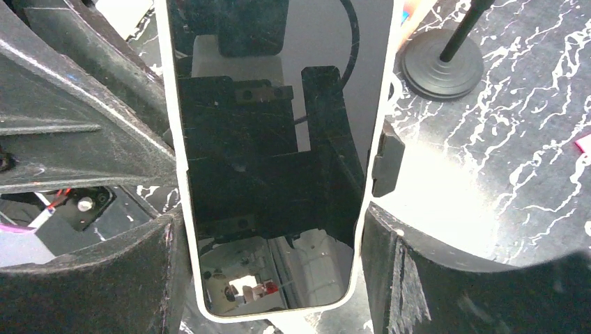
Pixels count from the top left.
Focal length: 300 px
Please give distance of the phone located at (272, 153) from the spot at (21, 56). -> Roughly 8.3 cm.
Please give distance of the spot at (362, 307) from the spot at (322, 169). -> Roughly 30.7 cm.
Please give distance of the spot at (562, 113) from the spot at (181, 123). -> Roughly 50.3 cm.
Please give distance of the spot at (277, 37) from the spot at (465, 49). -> Roughly 42.6 cm.
